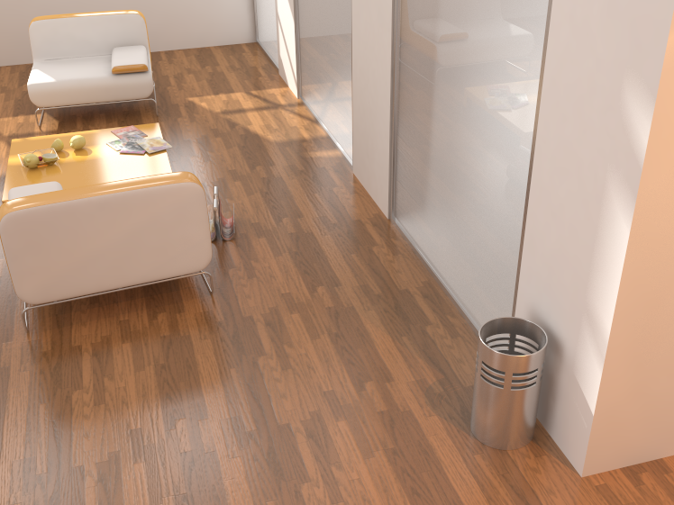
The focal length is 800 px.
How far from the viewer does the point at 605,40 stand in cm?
238

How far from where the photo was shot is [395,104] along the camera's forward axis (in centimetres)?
432

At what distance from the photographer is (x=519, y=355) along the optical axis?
3.09m

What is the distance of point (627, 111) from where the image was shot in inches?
91.7

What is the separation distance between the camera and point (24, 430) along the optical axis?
3.18 m

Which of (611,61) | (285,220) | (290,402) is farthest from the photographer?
(285,220)

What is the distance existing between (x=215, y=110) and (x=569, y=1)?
13.8 feet

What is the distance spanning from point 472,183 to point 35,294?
2.03 m

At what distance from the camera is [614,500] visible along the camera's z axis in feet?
9.22

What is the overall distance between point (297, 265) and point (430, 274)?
704mm

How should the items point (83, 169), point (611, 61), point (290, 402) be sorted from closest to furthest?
point (611, 61), point (290, 402), point (83, 169)

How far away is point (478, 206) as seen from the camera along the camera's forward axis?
3479mm

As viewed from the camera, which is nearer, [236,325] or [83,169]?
[236,325]

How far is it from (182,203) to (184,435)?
1.10 meters

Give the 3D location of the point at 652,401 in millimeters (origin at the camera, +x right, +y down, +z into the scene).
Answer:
(1115, 529, 2815)

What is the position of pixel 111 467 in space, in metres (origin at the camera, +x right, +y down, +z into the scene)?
(-0.85, 0.81, 2.99)

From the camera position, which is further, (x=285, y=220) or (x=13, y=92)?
(x=13, y=92)

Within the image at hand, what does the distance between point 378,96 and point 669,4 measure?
99.3 inches

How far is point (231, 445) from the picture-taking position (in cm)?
308

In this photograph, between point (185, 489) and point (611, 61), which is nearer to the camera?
point (611, 61)

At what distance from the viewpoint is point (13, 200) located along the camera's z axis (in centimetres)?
350

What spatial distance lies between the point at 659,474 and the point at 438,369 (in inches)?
38.4

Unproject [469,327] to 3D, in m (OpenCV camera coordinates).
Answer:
(0.62, 0.35, 3.74)
